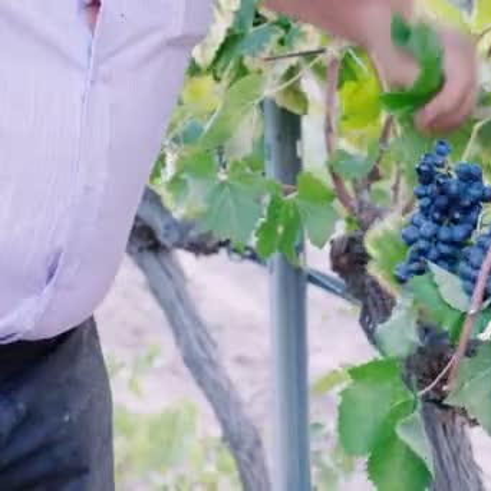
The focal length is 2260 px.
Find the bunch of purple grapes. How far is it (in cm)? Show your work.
Location: (442, 213)
Edges: (405, 282), (463, 162)
Apparent span = sqrt((463 - 405)^2 + (282 - 162)^2) = 133 px
Actual span: about 11.7 cm
Depth = focal length * actual span / apparent span = 2260 * 11.7 / 133 = 198.8 cm
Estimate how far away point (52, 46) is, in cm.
212.6
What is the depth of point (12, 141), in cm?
211.1
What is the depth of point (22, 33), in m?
2.096
